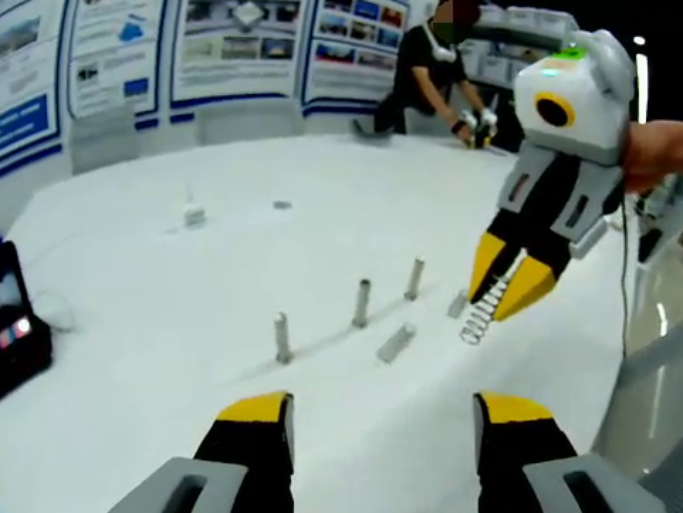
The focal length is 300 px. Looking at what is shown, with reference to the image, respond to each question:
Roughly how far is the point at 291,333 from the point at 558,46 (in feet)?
8.978

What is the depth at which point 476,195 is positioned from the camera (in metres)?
0.741

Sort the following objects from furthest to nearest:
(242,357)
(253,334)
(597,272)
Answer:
(597,272), (253,334), (242,357)

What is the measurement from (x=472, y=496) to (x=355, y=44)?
8.826ft

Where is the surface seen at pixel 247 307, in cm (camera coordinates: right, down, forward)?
(-10.7, 5.7, 32.8)

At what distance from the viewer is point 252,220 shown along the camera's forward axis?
495mm

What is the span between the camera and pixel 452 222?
0.571 metres

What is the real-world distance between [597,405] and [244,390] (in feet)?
1.219

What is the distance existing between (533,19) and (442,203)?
7.683ft

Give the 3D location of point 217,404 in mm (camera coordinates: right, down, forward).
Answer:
(-110, 126, 223)

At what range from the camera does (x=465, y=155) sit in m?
1.202

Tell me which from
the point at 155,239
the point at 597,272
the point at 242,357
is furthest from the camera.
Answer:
the point at 597,272

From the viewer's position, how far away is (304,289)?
36.5 centimetres

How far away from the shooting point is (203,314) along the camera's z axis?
0.309 meters

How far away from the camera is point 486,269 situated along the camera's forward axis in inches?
7.07

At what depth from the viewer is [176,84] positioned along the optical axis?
1.527 metres

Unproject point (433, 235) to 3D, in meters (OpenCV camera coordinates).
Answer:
(0.163, -0.038, 0.516)

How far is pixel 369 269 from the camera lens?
0.411 metres

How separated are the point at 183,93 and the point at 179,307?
6.294 feet

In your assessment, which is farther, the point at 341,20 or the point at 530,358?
the point at 341,20

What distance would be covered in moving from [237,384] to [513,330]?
31.7cm

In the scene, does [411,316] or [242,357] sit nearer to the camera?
[242,357]

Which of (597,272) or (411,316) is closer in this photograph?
(411,316)
